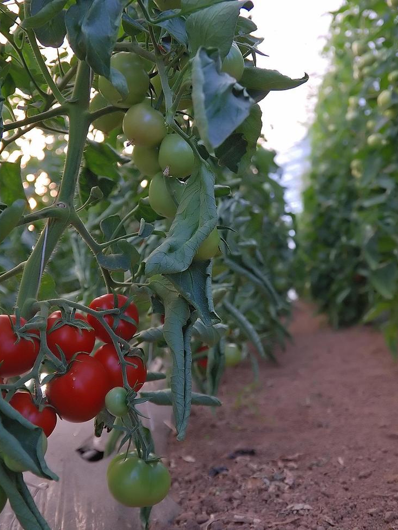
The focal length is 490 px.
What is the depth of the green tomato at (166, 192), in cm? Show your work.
Edge pixels: (173, 177), (160, 216)
Physical size ~ 5.0 cm
Size in pixels = sqrt((173 - 160)**2 + (216 - 177)**2) = 41 px
Distance = focal length * physical size / size in pixels = 490 * 5.0 / 41 = 59.8 cm
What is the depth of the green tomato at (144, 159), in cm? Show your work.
Edge pixels: (145, 146), (145, 176)
Physical size ~ 3.9 cm
Size in pixels = 176 - 146 = 30 px
Distance = focal length * physical size / size in pixels = 490 * 3.9 / 30 = 63.7 cm
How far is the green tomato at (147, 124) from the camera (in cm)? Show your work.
Edge pixels: (122, 125), (165, 125)
Physical size ~ 5.2 cm
Size in pixels = 165 - 122 = 43 px
Distance = focal length * physical size / size in pixels = 490 * 5.2 / 43 = 59.3 cm
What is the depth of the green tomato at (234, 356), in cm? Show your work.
Edge pixels: (232, 342), (232, 367)
Physical size ~ 7.9 cm
Size in pixels = 367 - 342 = 25 px
Distance = focal length * physical size / size in pixels = 490 * 7.9 / 25 = 154.8 cm
